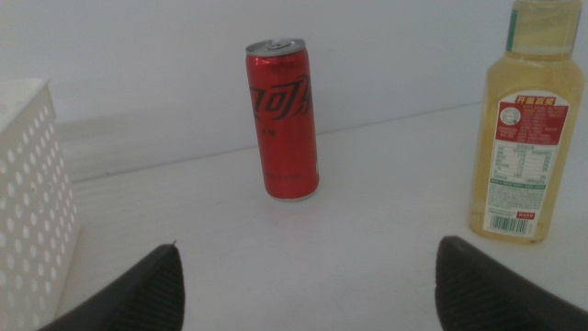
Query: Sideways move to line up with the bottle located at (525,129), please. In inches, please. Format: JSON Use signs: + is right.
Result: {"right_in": 6.1}
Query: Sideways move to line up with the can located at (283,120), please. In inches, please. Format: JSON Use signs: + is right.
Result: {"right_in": -0.5}
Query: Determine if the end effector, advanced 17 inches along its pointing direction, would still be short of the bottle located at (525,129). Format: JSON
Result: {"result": false}
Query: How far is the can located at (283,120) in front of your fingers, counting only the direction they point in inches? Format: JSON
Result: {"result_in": 9.9}
